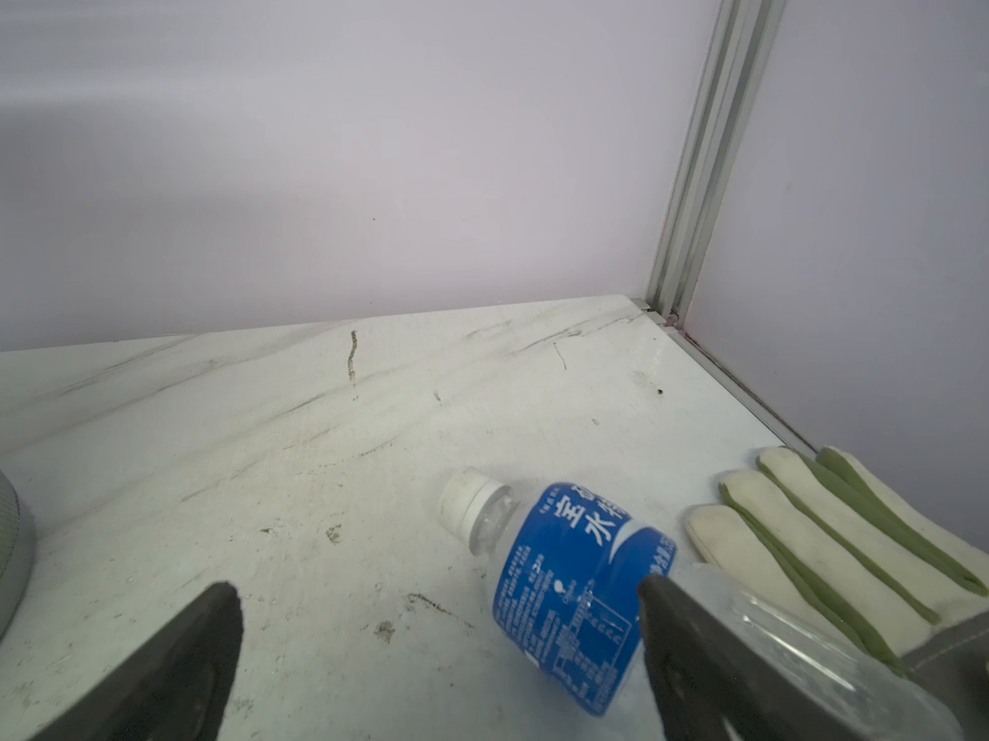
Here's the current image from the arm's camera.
The white-and-green glove near (850,547) right or left of gripper? Format: JSON
Answer:
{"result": "right"}
Is the white-capped blue bottle near (560,580) found to the left or right of the white-and-green glove near (850,547) in this wrist-cam image? Format: JSON
Answer:
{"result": "left"}
